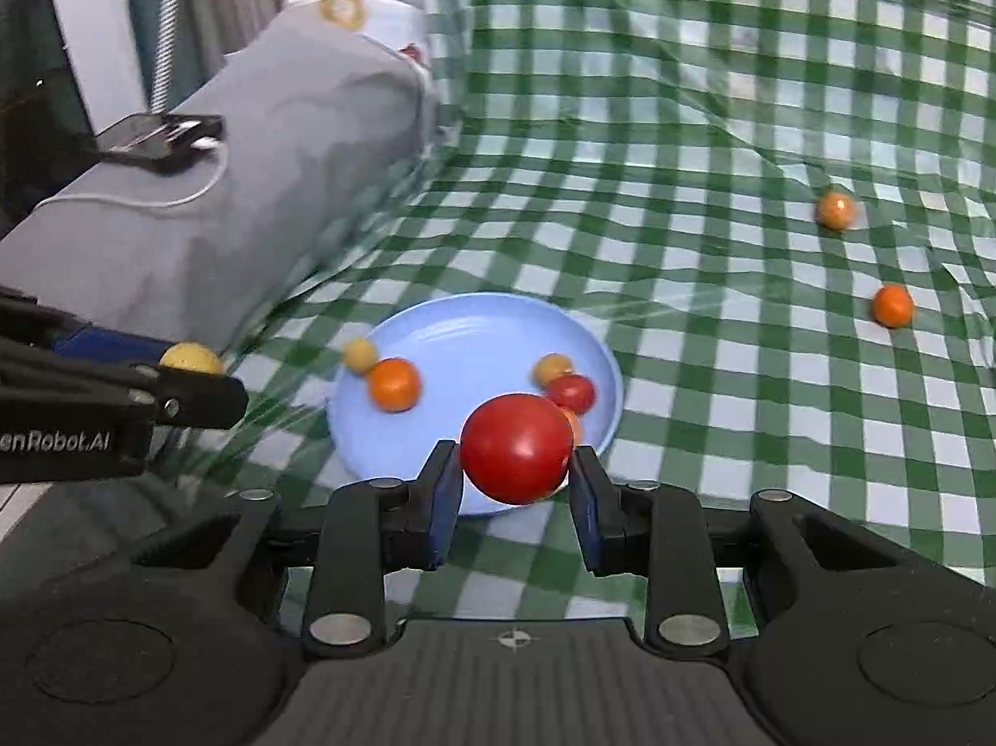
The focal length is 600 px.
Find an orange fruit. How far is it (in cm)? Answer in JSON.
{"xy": [391, 380], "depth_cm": 39.9}
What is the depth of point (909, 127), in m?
0.569
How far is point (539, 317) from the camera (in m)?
0.459
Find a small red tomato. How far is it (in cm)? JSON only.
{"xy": [581, 390], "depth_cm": 39.3}
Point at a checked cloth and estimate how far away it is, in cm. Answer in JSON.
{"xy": [690, 23], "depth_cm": 61.6}
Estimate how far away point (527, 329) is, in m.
0.460
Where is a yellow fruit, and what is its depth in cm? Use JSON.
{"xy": [361, 355], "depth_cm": 40.7}
